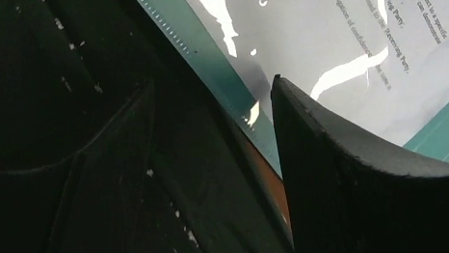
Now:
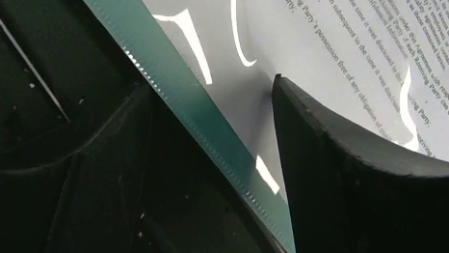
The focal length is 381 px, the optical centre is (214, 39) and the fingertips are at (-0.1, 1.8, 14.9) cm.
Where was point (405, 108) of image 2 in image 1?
[380, 8]
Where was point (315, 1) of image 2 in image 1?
out of view
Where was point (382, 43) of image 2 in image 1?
out of view
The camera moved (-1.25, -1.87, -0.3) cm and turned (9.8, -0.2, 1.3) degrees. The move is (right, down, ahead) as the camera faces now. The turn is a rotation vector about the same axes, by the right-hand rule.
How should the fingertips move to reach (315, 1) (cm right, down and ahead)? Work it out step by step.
Same point in image 1: out of view, so can't triangulate
Depth by eye: about 16.1 cm
Right of the camera = (x - centre x) * depth / focal length = (315 - 214) * 16.1 / 381 = 4.3 cm
Down from the camera = (y - centre y) * depth / focal length = (1 - 39) * 16.1 / 381 = -1.6 cm
Offset = (right, down, depth) - fingertips = (4.3, -1.6, 16.1) - (-0.1, 1.8, 14.9) = (4.4, -3.4, 1.2) cm
Would closing now pinch that exact spot? no
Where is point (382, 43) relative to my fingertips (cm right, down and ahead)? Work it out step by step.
Same point in image 1: out of view, so can't triangulate
Depth by eye: about 17.1 cm
Right of the camera: about 7.7 cm
Down from the camera: about 0.2 cm
Offset = (right, down, depth) - fingertips = (7.7, 0.2, 17.1) - (-0.1, 1.8, 14.9) = (7.8, -1.6, 2.2) cm
Would closing now pinch that exact spot? no
